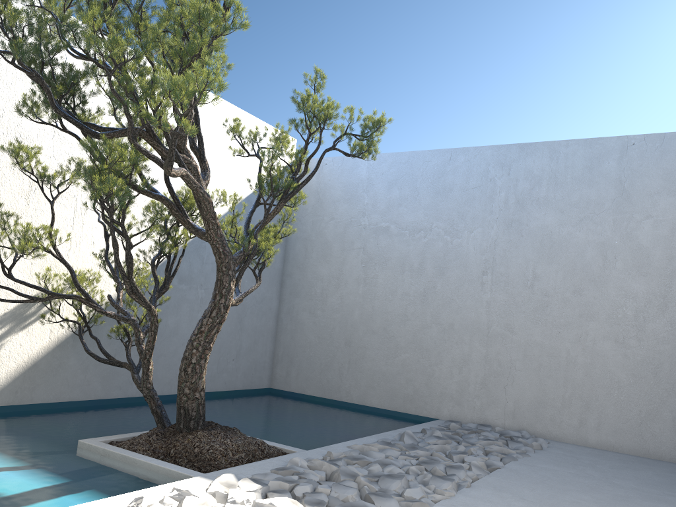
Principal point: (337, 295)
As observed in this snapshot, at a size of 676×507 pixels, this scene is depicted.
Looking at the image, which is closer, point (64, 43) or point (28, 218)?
point (64, 43)

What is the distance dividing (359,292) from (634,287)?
2.70 meters

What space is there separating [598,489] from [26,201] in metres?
4.38

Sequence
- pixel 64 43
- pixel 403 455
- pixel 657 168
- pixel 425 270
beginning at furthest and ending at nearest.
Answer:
pixel 425 270, pixel 657 168, pixel 403 455, pixel 64 43

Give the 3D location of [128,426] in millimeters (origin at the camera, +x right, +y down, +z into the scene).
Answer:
(-1512, 944, 4212)

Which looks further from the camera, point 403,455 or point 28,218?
point 28,218

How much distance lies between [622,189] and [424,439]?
2.81m

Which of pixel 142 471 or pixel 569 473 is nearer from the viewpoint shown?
pixel 142 471

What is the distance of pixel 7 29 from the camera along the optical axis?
3040mm

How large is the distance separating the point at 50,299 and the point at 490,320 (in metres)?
3.82

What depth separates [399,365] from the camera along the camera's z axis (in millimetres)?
6083

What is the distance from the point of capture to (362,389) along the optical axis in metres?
6.28

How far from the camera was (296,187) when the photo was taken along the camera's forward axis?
3.82 meters

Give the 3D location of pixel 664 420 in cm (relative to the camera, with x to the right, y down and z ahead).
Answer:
(268, 103, 480)

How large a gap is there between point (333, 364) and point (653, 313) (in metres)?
3.20

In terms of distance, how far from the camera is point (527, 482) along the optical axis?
3576 millimetres

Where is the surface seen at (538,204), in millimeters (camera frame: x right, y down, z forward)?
(1885, -861, 5493)

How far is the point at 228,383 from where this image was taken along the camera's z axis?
6.31 meters

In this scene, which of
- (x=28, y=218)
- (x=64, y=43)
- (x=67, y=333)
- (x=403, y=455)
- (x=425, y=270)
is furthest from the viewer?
(x=425, y=270)

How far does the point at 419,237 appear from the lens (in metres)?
6.10

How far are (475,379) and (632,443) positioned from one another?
1.43 metres

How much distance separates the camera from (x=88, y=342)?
4.82 metres

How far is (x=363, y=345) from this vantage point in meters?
6.33
